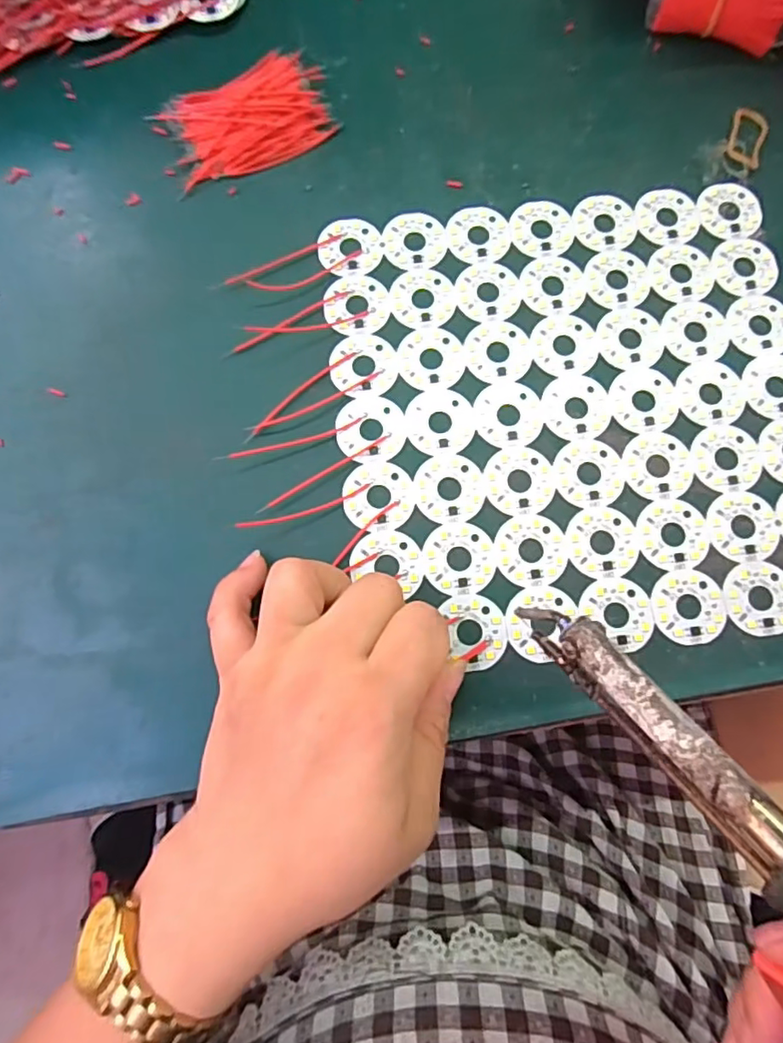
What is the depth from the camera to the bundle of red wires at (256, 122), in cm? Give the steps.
Edges: (180, 140), (322, 75)
True size across the line of sight ≈ 7.7 cm
Apparent size = √((322 - 180)² + (140 - 75)²) = 156 px
Focal length ≈ 580 px
Distance = focal length · true size / apparent size = 580 · 7.7 / 156 = 28.6 cm
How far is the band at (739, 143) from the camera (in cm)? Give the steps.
Edges: (754, 110), (737, 168)
True size across the line of sight ≈ 3.0 cm
Apparent size = √((754 - 737)² + (168 - 110)²) = 60 px
Distance = focal length · true size / apparent size = 580 · 3.0 / 60 = 29.0 cm
